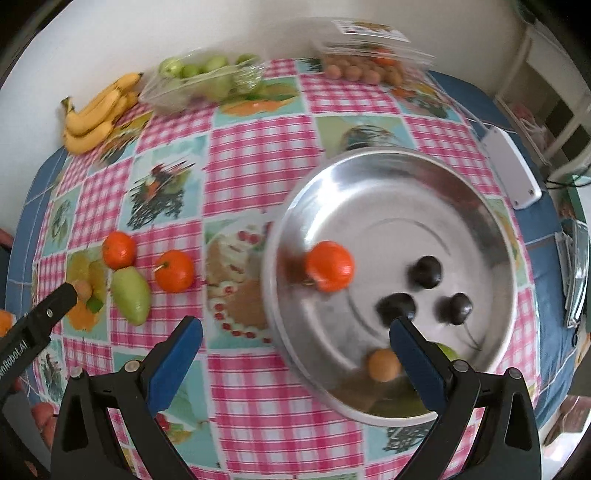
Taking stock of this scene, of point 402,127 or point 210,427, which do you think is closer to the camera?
point 210,427

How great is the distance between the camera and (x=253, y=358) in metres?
0.162

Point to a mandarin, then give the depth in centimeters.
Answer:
[329,266], 14.9 centimeters

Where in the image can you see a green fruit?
(448, 351)

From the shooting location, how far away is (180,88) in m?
0.200

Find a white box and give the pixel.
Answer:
[511, 172]

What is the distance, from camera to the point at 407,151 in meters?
0.175

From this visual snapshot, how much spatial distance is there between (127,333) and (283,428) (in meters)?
0.169

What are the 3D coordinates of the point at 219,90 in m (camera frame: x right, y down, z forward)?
(-0.098, -0.213, 0.227)

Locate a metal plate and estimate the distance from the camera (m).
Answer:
(399, 192), 0.194 m

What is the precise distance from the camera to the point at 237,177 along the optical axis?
0.211m

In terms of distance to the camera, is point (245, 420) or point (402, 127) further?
point (402, 127)

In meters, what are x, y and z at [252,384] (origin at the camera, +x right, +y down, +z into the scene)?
(-0.033, 0.103, 0.155)

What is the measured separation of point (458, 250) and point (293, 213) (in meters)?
0.162

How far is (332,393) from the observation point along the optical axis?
0.413 ft

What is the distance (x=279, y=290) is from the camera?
0.495 ft

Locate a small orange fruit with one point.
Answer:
(383, 364)

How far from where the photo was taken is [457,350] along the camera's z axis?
14.9cm

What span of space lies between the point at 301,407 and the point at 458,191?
240 mm

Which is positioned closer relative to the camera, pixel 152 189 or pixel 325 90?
pixel 152 189

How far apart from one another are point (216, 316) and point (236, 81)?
27.0cm

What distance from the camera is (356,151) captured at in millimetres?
174
